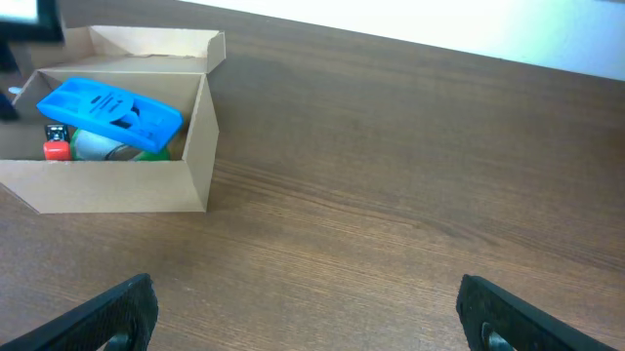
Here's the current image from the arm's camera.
On screen, is the box at (63, 183) positioned down or up compared with the blue case at (90, 105)?
down
Horizontally speaking, does the box at (63, 183) need to move left or right to be in the middle of the image?
right
